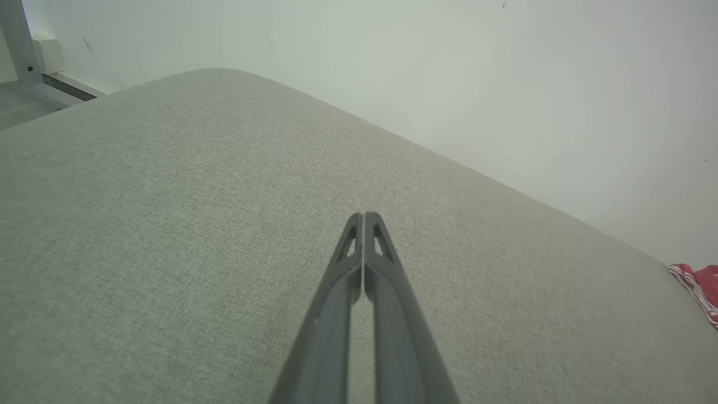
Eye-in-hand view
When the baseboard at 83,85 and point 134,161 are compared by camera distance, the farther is the baseboard at 83,85.
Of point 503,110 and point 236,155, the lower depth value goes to point 236,155.
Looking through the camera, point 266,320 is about 17.3 cm away.
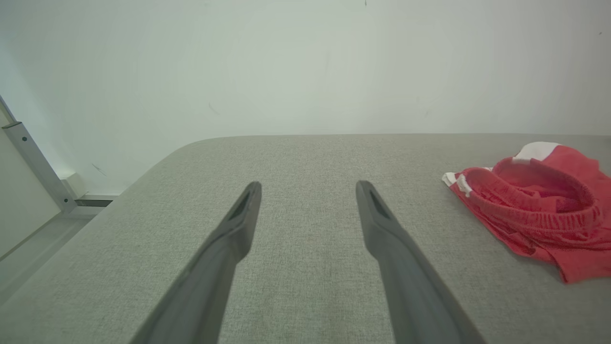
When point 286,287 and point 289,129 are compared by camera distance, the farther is point 289,129.
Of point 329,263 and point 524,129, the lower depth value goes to point 329,263.
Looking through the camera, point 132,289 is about 21.2 cm away.
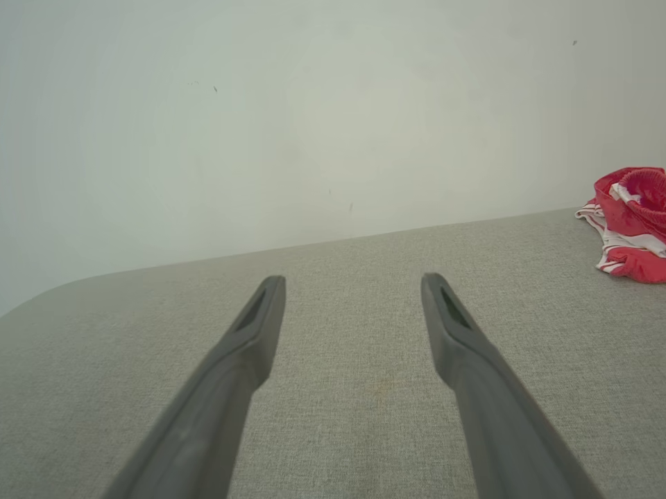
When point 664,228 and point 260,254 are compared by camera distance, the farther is point 260,254.
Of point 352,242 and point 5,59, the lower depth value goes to point 352,242.
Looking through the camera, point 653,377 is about 18.2 cm away.
